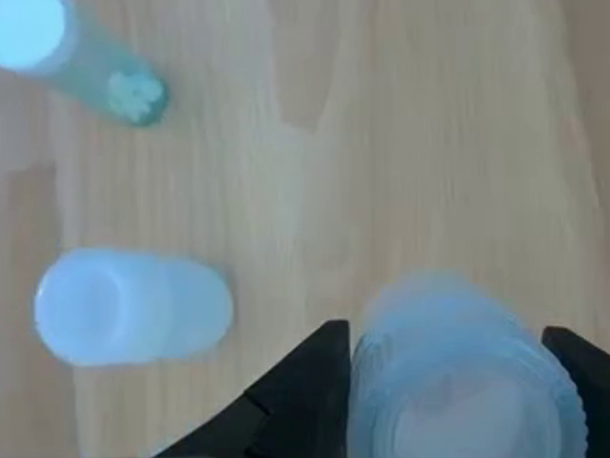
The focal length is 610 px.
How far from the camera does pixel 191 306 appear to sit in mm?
195

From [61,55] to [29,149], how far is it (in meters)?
0.137

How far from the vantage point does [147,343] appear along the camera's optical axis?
7.02 inches

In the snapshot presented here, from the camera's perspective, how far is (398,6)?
221mm

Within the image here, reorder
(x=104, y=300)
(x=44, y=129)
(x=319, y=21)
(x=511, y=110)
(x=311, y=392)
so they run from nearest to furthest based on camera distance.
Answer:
(x=311, y=392) → (x=104, y=300) → (x=511, y=110) → (x=319, y=21) → (x=44, y=129)

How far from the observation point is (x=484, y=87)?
0.209 metres

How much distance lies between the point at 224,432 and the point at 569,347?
5.2 cm

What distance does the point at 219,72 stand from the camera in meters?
0.237

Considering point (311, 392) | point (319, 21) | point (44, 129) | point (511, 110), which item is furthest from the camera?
point (44, 129)

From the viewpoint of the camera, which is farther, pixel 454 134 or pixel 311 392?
pixel 454 134

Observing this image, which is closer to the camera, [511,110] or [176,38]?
[511,110]

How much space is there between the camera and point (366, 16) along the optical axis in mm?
224

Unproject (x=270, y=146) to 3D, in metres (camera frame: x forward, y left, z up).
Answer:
(0.228, 0.012, 0.030)

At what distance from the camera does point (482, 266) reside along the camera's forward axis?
20.1 cm

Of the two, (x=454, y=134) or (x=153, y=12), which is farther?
(x=153, y=12)

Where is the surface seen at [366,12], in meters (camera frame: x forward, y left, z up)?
(0.224, -0.023, 0.079)

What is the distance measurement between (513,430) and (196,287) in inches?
5.44

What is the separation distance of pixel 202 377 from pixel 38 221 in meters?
0.129

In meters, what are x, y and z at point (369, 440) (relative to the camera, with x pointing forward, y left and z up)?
(0.079, -0.009, -0.028)

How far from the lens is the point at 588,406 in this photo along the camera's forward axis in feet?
0.241

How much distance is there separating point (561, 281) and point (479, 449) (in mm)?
131

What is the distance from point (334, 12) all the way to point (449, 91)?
0.053 meters

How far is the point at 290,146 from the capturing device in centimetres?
22.6
